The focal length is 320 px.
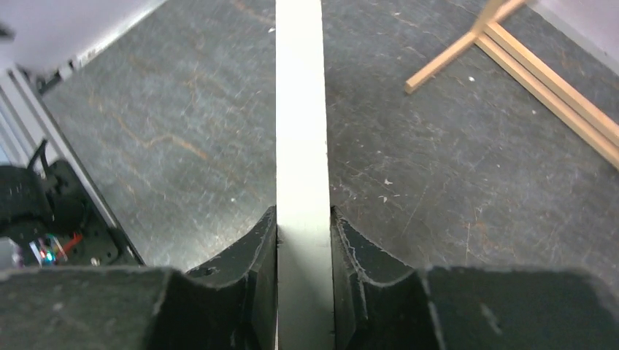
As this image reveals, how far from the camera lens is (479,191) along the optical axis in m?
0.433

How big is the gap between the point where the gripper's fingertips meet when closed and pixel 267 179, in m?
0.326

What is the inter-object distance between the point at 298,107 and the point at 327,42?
425mm

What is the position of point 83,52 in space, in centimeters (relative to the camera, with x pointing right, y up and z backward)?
(-40.7, 22.5, -56.7)

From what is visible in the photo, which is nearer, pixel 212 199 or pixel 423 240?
pixel 423 240

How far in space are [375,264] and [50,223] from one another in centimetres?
48.5

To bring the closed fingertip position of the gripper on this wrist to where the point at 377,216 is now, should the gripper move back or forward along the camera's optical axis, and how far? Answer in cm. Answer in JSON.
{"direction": "forward", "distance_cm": 29.1}

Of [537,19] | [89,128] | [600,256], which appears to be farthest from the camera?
[89,128]

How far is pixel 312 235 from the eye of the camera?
0.383 feet

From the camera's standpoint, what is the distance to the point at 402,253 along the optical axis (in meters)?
0.427

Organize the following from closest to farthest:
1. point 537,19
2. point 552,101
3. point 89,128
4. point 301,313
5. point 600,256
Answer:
point 301,313 < point 600,256 < point 552,101 < point 537,19 < point 89,128

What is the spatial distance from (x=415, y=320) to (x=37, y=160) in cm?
65.6

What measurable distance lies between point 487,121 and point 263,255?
0.465 meters

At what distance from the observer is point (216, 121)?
19.67 inches

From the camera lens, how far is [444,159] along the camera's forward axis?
447mm

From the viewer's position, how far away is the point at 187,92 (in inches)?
20.34

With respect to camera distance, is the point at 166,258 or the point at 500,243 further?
the point at 166,258

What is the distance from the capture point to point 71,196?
1.569ft

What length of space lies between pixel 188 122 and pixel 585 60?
1.983 feet

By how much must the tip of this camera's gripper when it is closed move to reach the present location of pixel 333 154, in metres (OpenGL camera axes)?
(0.040, 0.049, -0.317)

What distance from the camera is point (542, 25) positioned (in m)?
0.476

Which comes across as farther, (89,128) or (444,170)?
(89,128)

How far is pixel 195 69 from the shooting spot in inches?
20.63

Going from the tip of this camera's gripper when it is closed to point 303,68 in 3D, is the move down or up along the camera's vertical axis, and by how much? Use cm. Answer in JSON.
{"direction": "up", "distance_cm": 6.1}

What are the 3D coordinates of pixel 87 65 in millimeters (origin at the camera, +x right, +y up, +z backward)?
(-389, 194, -551)

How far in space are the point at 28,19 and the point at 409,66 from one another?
634 mm

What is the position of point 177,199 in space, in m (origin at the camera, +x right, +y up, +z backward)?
(-0.198, -0.036, -0.479)
